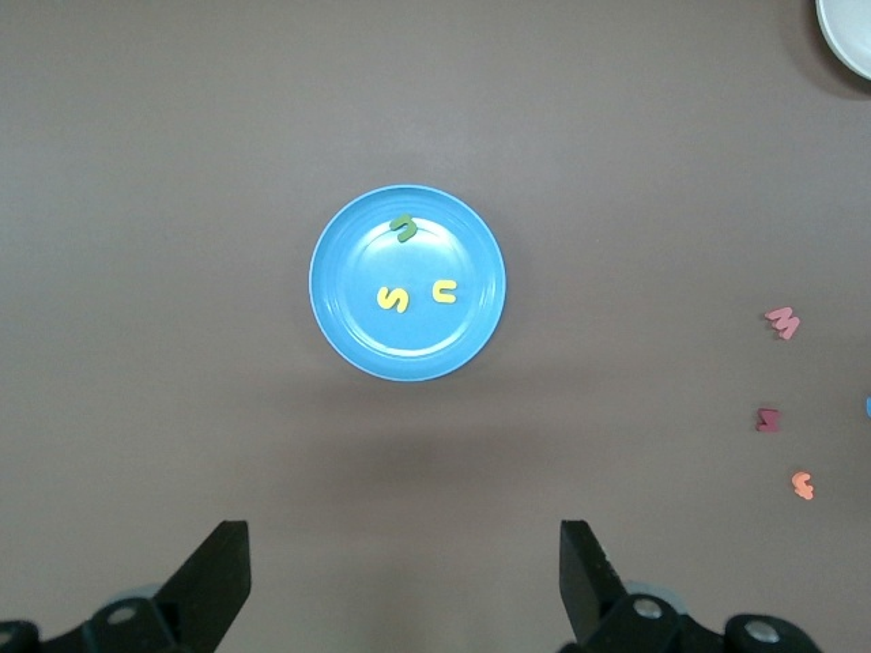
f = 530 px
In this image, is the blue plate narrower than 20 in?
A: Yes B: No
A
